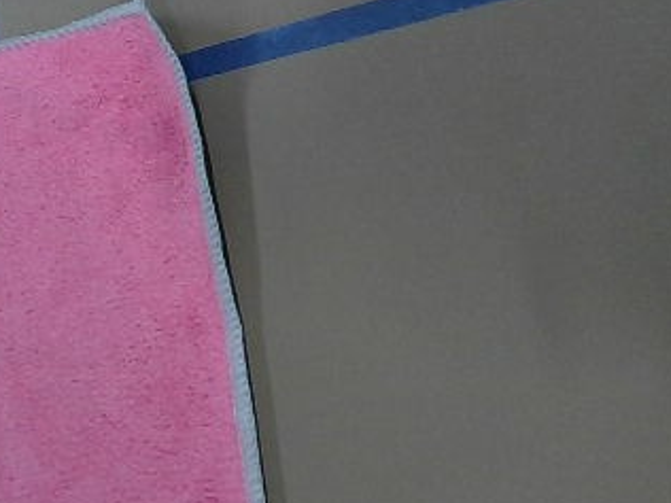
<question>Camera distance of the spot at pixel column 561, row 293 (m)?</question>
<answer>0.28 m.</answer>
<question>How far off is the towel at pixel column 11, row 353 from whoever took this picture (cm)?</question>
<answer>36 cm.</answer>
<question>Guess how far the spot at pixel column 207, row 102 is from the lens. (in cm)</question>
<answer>32 cm.</answer>
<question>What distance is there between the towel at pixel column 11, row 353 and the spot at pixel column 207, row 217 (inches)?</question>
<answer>4 in.</answer>
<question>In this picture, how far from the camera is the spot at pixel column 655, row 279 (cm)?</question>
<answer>27 cm.</answer>
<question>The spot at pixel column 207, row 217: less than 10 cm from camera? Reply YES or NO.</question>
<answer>NO.</answer>
